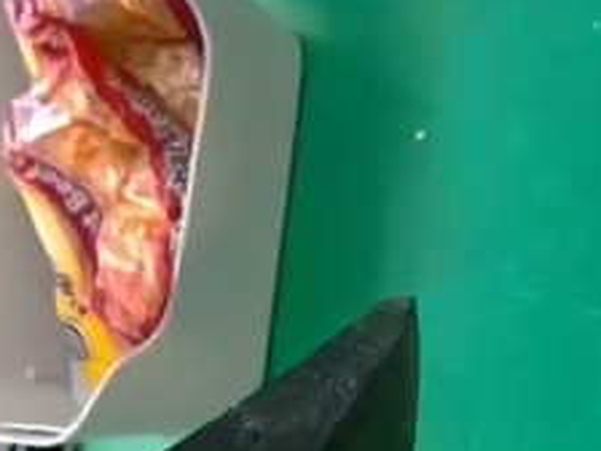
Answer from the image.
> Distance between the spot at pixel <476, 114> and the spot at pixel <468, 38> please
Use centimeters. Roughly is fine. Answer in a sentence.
The distance from the spot at pixel <476, 114> to the spot at pixel <468, 38> is 3 centimetres.
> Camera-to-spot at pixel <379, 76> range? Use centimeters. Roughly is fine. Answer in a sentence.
The z-distance from the camera to the spot at pixel <379, 76> is 36 centimetres.
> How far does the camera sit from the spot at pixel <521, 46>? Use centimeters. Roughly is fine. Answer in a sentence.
The depth of the spot at pixel <521, 46> is 32 centimetres.
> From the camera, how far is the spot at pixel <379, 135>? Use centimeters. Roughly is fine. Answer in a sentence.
The depth of the spot at pixel <379, 135> is 35 centimetres.
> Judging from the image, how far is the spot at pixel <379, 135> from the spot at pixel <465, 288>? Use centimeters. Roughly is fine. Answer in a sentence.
The distance from the spot at pixel <379, 135> to the spot at pixel <465, 288> is 8 centimetres.
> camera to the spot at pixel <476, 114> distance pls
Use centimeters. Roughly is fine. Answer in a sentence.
Seen from the camera, the spot at pixel <476, 114> lies at a depth of 32 centimetres.
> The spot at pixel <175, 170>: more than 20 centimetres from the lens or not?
Yes
